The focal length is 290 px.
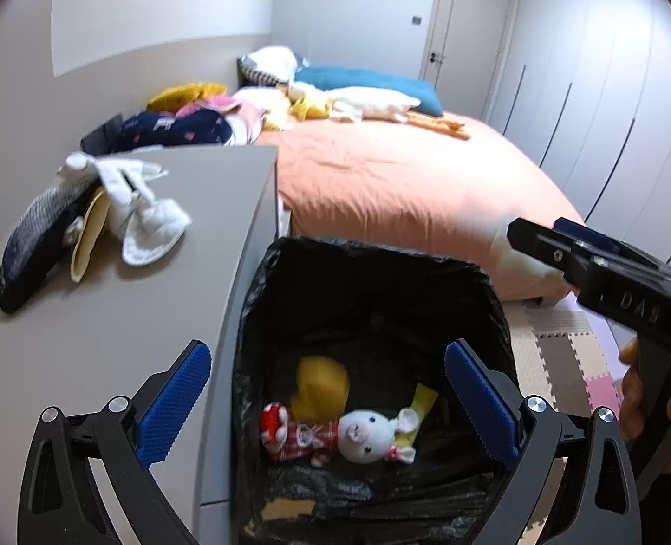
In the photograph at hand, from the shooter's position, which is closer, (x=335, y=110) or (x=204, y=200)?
(x=204, y=200)

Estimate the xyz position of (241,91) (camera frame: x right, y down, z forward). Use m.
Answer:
(-0.567, -1.099, 1.424)

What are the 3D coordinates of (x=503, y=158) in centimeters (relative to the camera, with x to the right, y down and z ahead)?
(95.7, -64.2, 133.9)

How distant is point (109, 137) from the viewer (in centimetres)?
49.8

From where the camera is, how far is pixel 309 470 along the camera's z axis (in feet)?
1.210

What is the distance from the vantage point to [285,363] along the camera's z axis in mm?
460

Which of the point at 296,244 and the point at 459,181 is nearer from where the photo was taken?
the point at 296,244

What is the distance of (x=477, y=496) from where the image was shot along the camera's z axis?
27.5 cm

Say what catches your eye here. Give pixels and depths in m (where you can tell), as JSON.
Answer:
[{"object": "orange bed", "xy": [398, 172], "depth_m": 1.034}, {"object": "grey table", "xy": [119, 344], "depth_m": 0.182}, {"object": "black-lined bin", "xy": [374, 253], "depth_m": 0.387}, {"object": "white toy", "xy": [511, 261]}, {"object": "mustard-brown plush", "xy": [321, 388]}]

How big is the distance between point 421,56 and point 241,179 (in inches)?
116.61

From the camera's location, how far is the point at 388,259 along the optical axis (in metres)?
0.393

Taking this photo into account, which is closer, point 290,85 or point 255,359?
point 255,359

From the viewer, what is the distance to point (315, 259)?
389 millimetres

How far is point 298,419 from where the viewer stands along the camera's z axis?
394mm

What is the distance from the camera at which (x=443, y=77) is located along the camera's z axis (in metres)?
2.376

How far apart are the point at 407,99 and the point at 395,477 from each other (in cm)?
176.5

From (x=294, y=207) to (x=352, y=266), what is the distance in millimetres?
516

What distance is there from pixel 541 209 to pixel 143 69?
1.606 m
